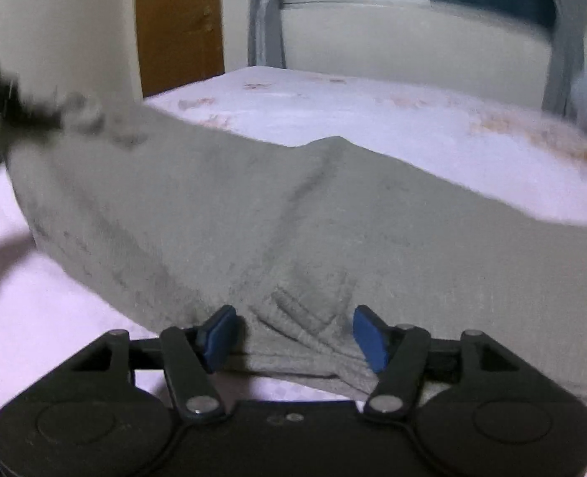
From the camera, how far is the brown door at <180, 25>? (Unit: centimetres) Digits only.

166.7

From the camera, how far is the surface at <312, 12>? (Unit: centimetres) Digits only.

142.0

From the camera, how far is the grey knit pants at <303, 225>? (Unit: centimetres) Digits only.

18.0

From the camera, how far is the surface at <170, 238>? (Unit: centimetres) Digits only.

17.8

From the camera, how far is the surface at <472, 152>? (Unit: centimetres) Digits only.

35.2

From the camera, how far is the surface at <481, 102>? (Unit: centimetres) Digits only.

74.7

